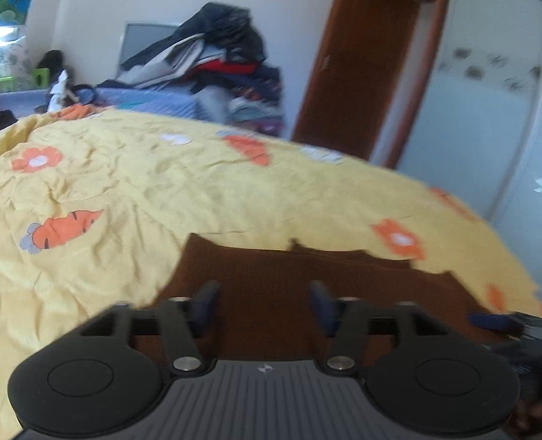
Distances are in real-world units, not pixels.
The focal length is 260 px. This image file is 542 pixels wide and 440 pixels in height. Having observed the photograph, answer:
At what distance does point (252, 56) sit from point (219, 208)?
168.9 cm

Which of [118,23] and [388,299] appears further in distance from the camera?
[118,23]

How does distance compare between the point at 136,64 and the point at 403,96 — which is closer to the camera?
the point at 136,64

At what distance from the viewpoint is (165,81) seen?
1.45 meters

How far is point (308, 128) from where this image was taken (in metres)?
2.35

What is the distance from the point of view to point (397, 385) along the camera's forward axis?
0.154 ft

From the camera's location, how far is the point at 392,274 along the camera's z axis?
0.844ft

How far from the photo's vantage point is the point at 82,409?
3.3 cm

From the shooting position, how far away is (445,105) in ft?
3.40

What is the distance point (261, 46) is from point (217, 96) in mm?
513

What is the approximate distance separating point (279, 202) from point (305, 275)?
14.5cm

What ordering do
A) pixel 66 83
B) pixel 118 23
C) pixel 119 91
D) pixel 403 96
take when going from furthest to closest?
1. pixel 403 96
2. pixel 118 23
3. pixel 119 91
4. pixel 66 83

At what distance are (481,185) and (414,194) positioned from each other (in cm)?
60.4

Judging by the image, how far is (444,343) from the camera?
5.9 centimetres

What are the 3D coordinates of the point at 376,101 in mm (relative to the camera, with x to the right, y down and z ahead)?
(1061, -1182, 2281)

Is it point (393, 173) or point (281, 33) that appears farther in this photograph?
point (281, 33)

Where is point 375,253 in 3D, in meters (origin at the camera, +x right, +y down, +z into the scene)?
(0.130, 0.041, 0.304)

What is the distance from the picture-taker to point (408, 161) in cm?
133.8

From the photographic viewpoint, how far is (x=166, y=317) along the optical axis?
8.1 cm

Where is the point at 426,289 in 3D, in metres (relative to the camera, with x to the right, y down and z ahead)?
(0.175, 0.077, 0.249)

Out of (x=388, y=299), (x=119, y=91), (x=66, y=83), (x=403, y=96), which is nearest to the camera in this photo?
(x=388, y=299)

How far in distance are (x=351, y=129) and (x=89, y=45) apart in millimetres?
2736

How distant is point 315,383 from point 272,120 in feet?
6.69
